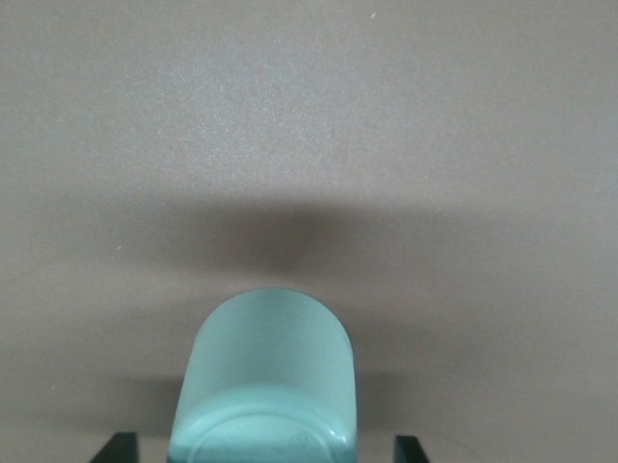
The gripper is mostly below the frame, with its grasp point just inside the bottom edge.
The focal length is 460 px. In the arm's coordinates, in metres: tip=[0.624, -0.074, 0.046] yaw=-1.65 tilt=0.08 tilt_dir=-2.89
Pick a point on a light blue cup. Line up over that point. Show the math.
Light blue cup: pixel (263, 462)
Where the gripper would land: (270, 448)
Offset right in the image ~ -0.001 m
Offset up in the image ~ 0.013 m (measured in the arm's xy plane; from this camera angle, the point appears below the landing spot)
Image right, in the arm's axes = (cos(yaw), sin(yaw)) = (cos(-1.65), sin(-1.65)) = (-0.079, -0.997)
Image up, in the arm's axes = (-sin(yaw), cos(yaw)) = (0.997, -0.079)
Move = offset right * image right + offset up * image up = -0.001 * (-0.079, -0.997) + 0.013 * (0.997, -0.079) = (0.013, 0.000) m
Target = tip + move = (0.624, -0.074) + (0.013, 0.000) = (0.637, -0.074) m
Distance to move = sqrt(0.013**2 + 0.000**2) = 0.013 m
Lined up before the move (within 0.02 m)? 0.013 < 0.02, so yes
